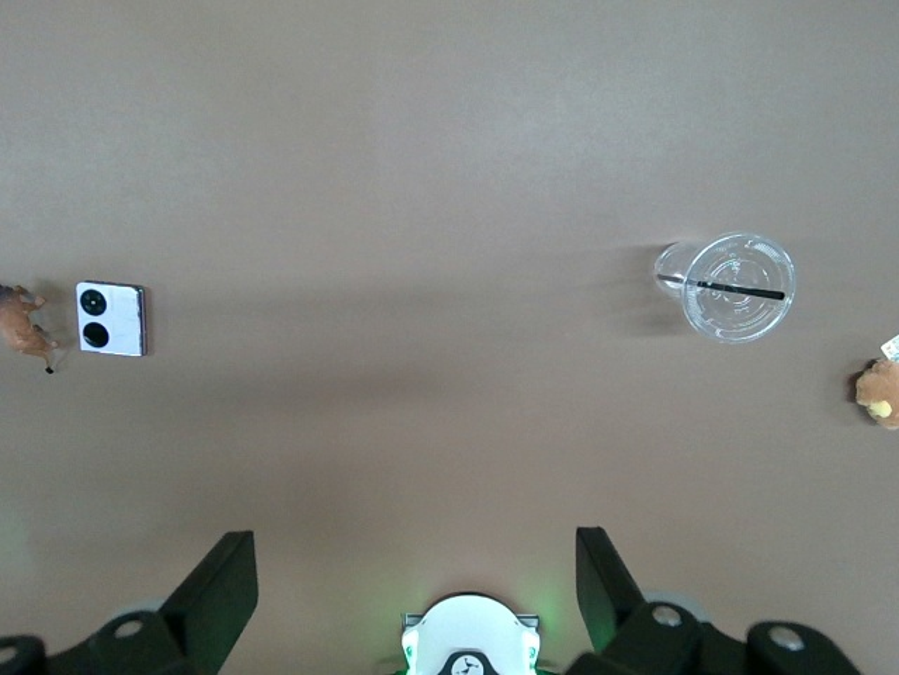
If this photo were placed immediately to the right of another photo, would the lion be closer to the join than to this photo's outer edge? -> yes
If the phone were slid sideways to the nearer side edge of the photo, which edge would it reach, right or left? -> left
